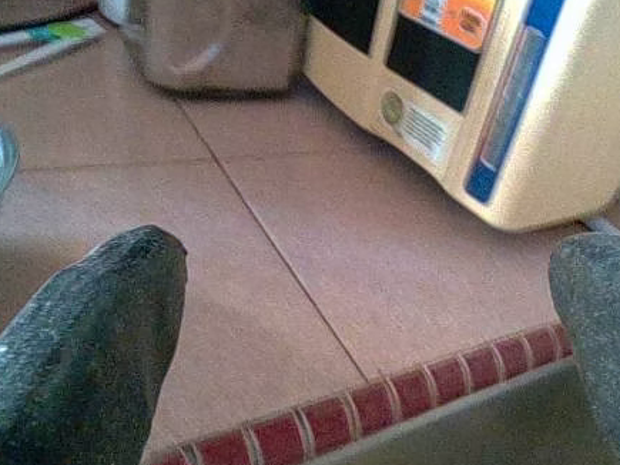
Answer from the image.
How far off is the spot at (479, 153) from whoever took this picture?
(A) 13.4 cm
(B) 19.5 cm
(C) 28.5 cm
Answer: C
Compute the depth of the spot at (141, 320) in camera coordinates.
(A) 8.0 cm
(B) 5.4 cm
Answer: A
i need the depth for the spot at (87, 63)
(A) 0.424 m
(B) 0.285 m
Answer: A
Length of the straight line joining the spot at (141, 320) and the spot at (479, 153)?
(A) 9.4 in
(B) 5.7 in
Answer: A
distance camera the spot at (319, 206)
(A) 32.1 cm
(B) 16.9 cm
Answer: A
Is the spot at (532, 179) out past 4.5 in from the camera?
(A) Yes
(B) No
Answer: A
